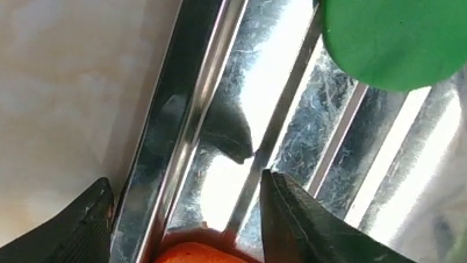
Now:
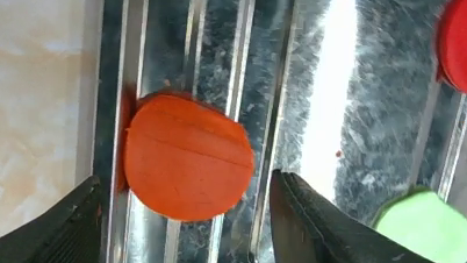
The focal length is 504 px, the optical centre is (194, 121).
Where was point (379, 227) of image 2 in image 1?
out of view
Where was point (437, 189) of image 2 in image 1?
out of view
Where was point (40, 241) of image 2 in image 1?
on the gripper
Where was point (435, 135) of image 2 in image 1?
out of view
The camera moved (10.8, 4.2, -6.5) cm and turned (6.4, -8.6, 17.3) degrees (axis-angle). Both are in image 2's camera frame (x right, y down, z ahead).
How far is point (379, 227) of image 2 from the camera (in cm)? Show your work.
In image 1: out of view, so can't triangulate
Depth by eye: about 27.2 cm
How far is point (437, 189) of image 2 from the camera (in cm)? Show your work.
In image 1: out of view, so can't triangulate
Depth by eye: about 27.8 cm
